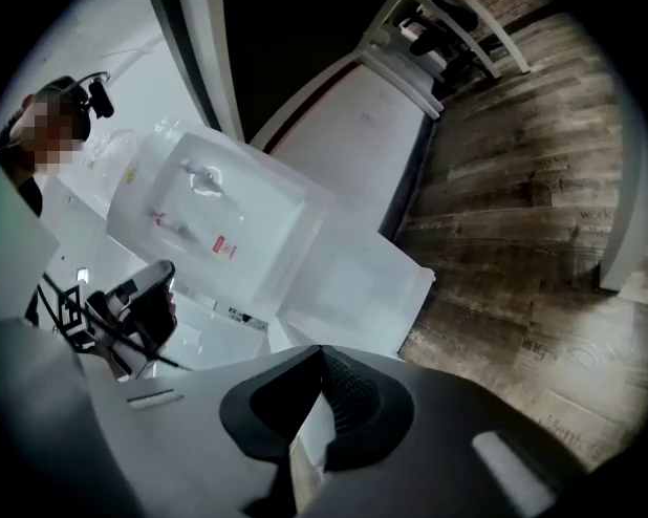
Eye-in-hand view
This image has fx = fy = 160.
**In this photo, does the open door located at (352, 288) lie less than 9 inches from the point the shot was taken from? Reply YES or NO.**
NO.

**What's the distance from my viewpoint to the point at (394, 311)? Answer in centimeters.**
Around 40.4 centimeters.

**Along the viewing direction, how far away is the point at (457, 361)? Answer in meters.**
Around 0.264 meters.

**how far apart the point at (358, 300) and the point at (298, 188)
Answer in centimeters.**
Around 29.1 centimeters.

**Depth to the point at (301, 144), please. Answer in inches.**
Around 22.0 inches.

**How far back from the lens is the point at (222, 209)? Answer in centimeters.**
Around 27.2 centimeters.

